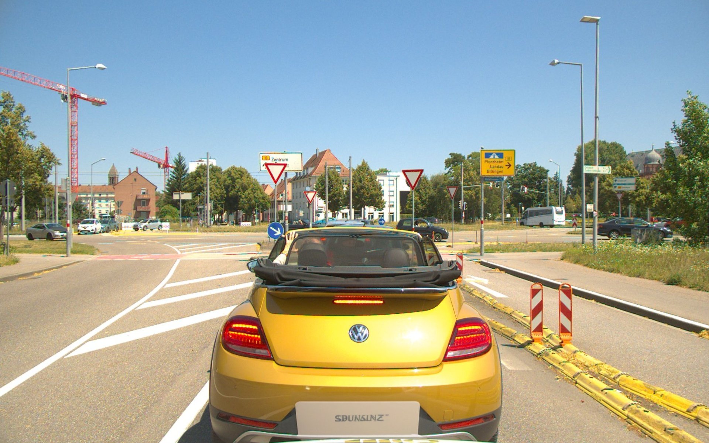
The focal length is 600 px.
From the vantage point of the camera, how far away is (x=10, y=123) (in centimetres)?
3589

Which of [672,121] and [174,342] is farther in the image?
[672,121]

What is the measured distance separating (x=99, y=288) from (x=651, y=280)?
13.0 meters

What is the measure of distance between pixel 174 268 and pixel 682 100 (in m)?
20.4

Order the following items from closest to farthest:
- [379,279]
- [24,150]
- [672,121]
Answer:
1. [379,279]
2. [672,121]
3. [24,150]

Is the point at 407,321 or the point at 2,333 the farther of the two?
the point at 2,333

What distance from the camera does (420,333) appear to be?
328 centimetres

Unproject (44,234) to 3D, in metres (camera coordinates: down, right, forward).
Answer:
(1.26, -25.45, 48.02)

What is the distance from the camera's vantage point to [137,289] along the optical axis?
13.7 m

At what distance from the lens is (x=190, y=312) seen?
9.97 metres

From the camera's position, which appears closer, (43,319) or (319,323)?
(319,323)

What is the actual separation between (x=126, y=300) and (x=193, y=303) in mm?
1688

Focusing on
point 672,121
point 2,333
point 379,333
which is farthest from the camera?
point 672,121

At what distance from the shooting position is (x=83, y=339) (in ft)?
25.7

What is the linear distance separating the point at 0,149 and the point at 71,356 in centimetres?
3630

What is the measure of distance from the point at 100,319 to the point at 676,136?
23554 millimetres

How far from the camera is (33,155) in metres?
35.1

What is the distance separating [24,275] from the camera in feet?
58.9

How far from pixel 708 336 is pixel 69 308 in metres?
10.5

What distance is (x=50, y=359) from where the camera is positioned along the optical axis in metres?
6.61

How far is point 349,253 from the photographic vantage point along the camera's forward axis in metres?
4.62

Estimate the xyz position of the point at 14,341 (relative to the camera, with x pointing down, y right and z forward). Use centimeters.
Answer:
(158, -462, 797)

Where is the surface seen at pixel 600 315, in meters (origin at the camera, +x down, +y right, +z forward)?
(1.54, 3.99, 9.89)
